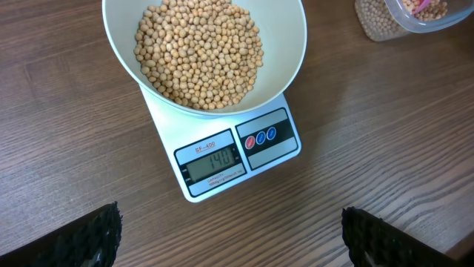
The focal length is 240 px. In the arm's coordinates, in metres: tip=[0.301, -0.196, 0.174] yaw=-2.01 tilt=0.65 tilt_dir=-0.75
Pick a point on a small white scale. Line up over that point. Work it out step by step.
Small white scale: pixel (223, 148)
Spot straight below the gripper: (200, 189)
Error right in the image ≈ 0.023 m
Error up in the image ≈ 0.044 m
Image right, in the arm's axes = (cos(yaw), sin(yaw)) = (cos(-2.01), sin(-2.01)) = (-0.425, -0.905)
Image up, in the arm's axes = (-sin(yaw), cos(yaw)) = (0.905, -0.425)
Move = error right × image right + error up × image up = 0.023 × (-0.425, -0.905) + 0.044 × (0.905, -0.425) = (0.030, -0.040) m
New position = tip + move = (0.301, -0.196) + (0.030, -0.040) = (0.331, -0.236) m
Distance to move = √(0.030² + (-0.040)²) = 0.050 m
Lined up before the move (within 0.02 m)? 0.050 ≥ 0.02, so no
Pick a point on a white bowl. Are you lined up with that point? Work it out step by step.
White bowl: pixel (277, 15)
Spot straight below the gripper: (200, 189)
Error right in the image ≈ 0.066 m
Error up in the image ≈ 0.176 m
Image right, in the arm's axes = (cos(yaw), sin(yaw)) = (cos(-2.01), sin(-2.01)) = (-0.425, -0.905)
Image up, in the arm's axes = (-sin(yaw), cos(yaw)) = (0.905, -0.425)
Move = error right × image right + error up × image up = 0.066 × (-0.425, -0.905) + 0.176 × (0.905, -0.425) = (0.131, -0.135) m
New position = tip + move = (0.301, -0.196) + (0.131, -0.135) = (0.432, -0.331) m
Distance to move = √(0.131² + (-0.135)²) = 0.188 m
Lined up (within 0.02 m)? 0.188 ≥ 0.02, so no
